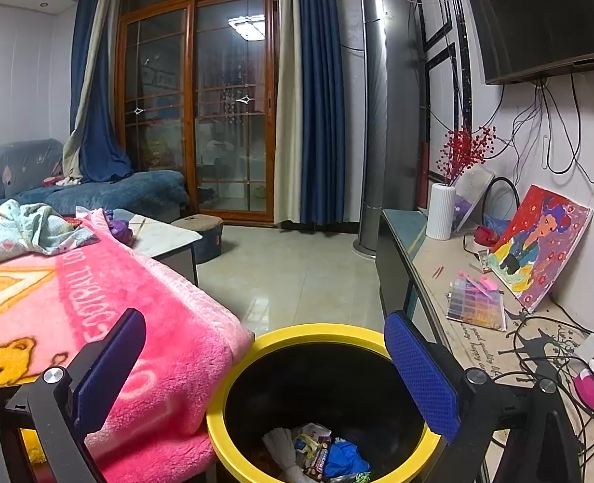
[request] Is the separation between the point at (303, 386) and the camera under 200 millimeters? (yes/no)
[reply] No.
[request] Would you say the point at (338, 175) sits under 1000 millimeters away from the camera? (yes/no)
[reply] No.
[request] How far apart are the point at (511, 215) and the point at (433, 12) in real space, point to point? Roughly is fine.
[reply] About 1445 millimeters.
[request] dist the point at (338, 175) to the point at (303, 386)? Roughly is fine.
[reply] About 1882 millimeters.
